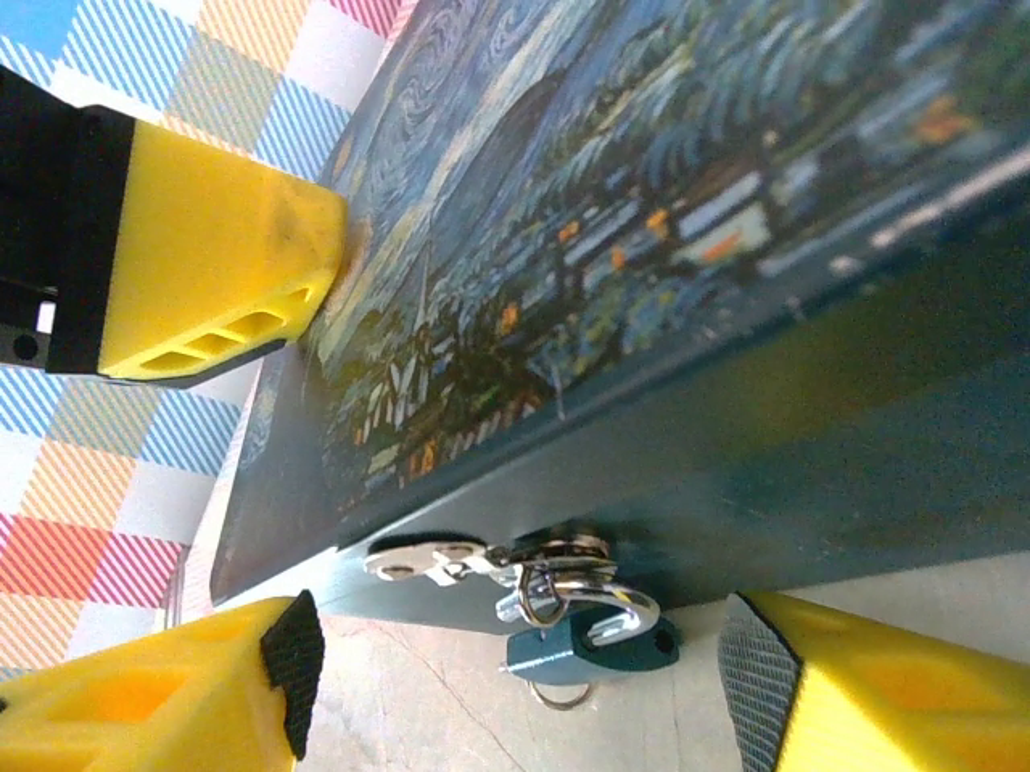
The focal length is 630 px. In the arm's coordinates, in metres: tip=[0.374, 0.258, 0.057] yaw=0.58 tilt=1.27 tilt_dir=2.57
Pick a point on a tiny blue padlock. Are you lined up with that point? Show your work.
Tiny blue padlock: at (589, 647)
Going straight down, the gripper lands at: (623, 646)
Gap right in the image ≈ -0.012 m
Gap up in the image ≈ 0.002 m
Image right, in the arm's axes = (cos(yaw), sin(yaw)) = (cos(0.58), sin(0.58)) = (0.836, 0.548)
Image up, in the arm's axes = (-sin(yaw), cos(yaw)) = (-0.548, 0.836)
Move = gap right * image right + gap up * image up = -0.012 * (0.836, 0.548) + 0.002 * (-0.548, 0.836) = (-0.011, -0.005) m
Target = tip + move = (0.374, 0.258) + (-0.011, -0.005) = (0.363, 0.253) m
Length of the move = sqrt((-0.011)^2 + (-0.005)^2) = 0.012 m
Lined up (within 0.02 m)? 0.012 < 0.02, so yes
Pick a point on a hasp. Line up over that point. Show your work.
Hasp: at (432, 562)
Going straight down, the gripper lands at: (623, 646)
Gap right in the image ≈ 0.002 m
Gap up in the image ≈ 0.006 m
Image right, in the arm's axes = (cos(yaw), sin(yaw)) = (cos(0.58), sin(0.58)) = (0.836, 0.548)
Image up, in the arm's axes = (-sin(yaw), cos(yaw)) = (-0.548, 0.836)
Move = gap right * image right + gap up * image up = 0.002 * (0.836, 0.548) + 0.006 * (-0.548, 0.836) = (-0.002, 0.006) m
Target = tip + move = (0.374, 0.258) + (-0.002, 0.006) = (0.372, 0.264) m
Length of the move = sqrt((-0.002)^2 + 0.006^2) = 0.006 m
Lined up to begin with (within 0.02 m)? 0.006 < 0.02, so yes
